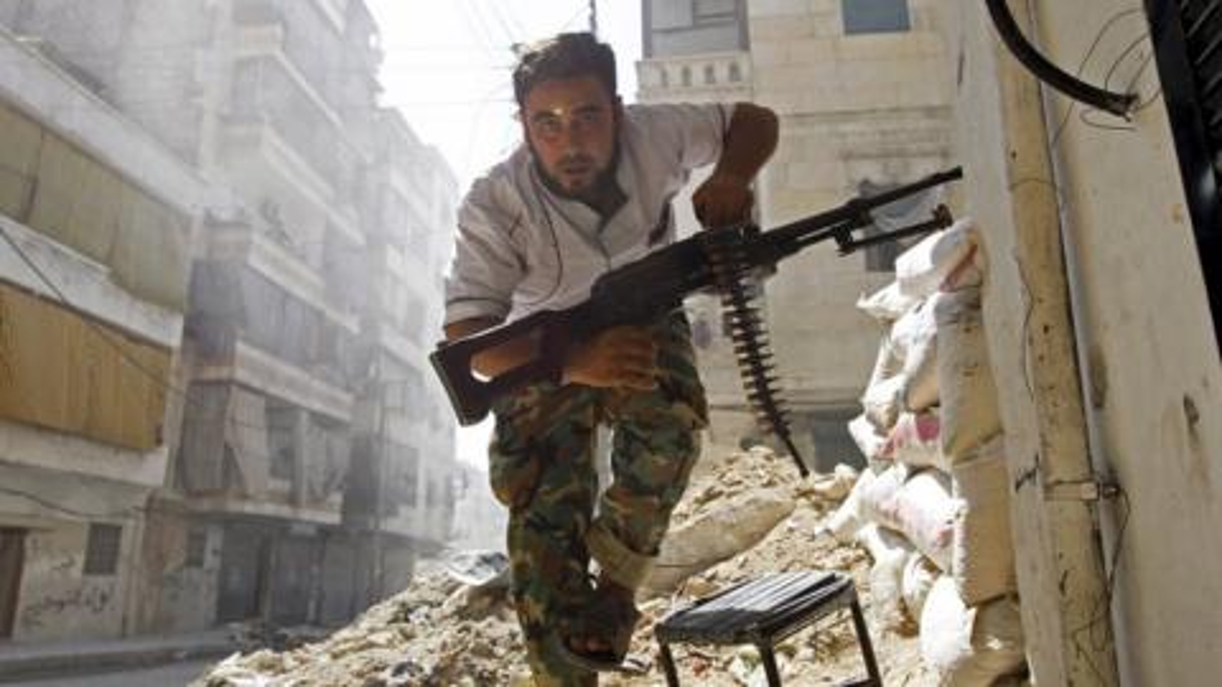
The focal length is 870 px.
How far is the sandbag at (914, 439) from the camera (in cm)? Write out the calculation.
Edge pixels: (881, 455), (944, 455)
Real size: about 21.5 cm
Size in pixels = 944 - 881 = 63 px
Depth = focal length * real size / size in pixels = 870 * 21.5 / 63 = 296.9 cm
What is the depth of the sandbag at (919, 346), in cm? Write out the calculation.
Edge pixels: (923, 306), (922, 409)
Real size: about 32.0 cm
Size in pixels = sqrt((923 - 922)^2 + (409 - 306)^2) = 103 px
Depth = focal length * real size / size in pixels = 870 * 32.0 / 103 = 270.3 cm
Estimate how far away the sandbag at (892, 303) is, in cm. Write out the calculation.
Edge pixels: (856, 305), (920, 301)
Real size: about 25.1 cm
Size in pixels = sqrt((920 - 856)^2 + (305 - 301)^2) = 64 px
Depth = focal length * real size / size in pixels = 870 * 25.1 / 64 = 341.2 cm
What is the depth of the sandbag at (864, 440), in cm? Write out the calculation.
Edge pixels: (853, 418), (883, 458)
Real size: about 21.7 cm
Size in pixels = sqrt((883 - 853)^2 + (458 - 418)^2) = 50 px
Depth = focal length * real size / size in pixels = 870 * 21.7 / 50 = 377.6 cm
